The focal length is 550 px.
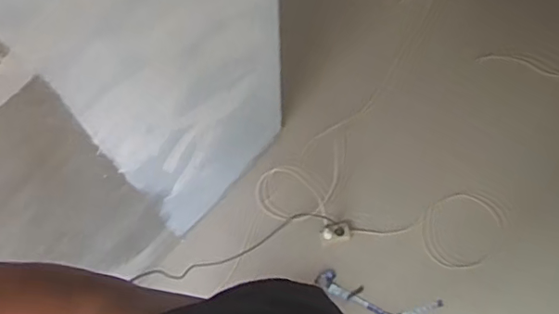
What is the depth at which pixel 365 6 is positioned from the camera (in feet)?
6.883

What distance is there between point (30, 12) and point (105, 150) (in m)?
0.428

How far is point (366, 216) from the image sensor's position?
74.87 inches

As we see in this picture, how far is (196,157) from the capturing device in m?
1.508

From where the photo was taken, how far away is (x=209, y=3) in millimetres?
1026

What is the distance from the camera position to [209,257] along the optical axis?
6.004 feet

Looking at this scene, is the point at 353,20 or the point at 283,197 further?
the point at 353,20

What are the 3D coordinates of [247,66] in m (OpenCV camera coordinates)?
(-0.076, -0.220, 1.334)

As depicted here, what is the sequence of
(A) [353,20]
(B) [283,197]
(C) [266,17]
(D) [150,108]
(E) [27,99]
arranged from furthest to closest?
(A) [353,20] > (B) [283,197] > (C) [266,17] > (D) [150,108] > (E) [27,99]

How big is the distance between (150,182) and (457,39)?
1.710 metres

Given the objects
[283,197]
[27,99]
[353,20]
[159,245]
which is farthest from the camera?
[353,20]

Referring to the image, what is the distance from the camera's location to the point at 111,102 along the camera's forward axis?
0.996 m

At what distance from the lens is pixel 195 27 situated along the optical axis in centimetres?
104.5

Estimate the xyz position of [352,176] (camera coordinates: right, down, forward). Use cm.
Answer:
(26.1, 6.9, 194.4)

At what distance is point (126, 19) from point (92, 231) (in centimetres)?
60.7

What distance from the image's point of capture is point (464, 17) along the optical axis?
2522 millimetres

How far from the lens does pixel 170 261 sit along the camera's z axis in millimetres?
1793

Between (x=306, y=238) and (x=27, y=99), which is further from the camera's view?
(x=306, y=238)

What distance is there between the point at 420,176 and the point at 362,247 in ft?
1.164

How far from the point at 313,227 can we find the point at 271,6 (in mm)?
864

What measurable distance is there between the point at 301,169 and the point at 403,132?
1.368 ft

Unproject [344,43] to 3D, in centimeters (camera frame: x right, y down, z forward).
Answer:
(25.7, -45.1, 216.9)

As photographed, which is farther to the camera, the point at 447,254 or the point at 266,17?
the point at 447,254
